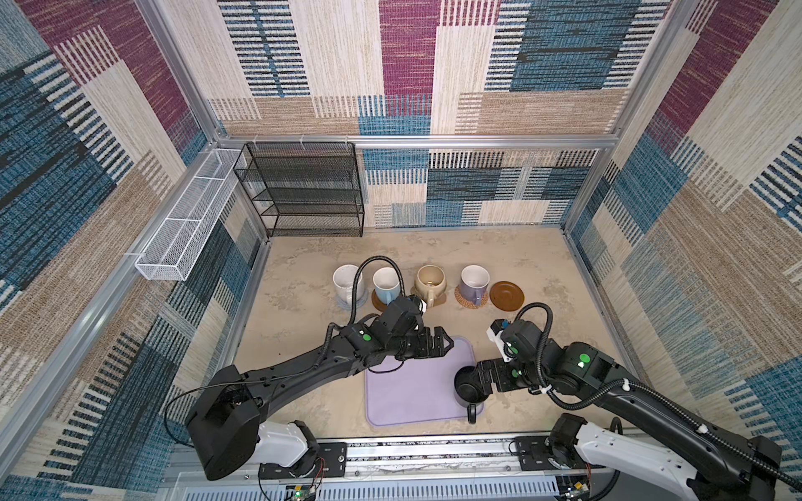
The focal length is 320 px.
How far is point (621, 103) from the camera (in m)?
0.901
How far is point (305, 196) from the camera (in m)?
1.136
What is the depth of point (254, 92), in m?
0.853
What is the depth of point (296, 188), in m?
1.111
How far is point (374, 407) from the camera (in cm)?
81.6
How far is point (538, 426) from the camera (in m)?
0.801
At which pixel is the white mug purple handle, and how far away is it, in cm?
(474, 279), 101.5 cm
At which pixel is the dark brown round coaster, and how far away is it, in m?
(508, 297), 1.029 m
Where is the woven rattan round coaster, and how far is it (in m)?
(466, 303), 1.012 m
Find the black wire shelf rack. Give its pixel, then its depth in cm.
(295, 189), 111.5 cm
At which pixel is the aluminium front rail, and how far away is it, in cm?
(463, 462), 74.9 cm
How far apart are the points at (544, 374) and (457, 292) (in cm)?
51.7
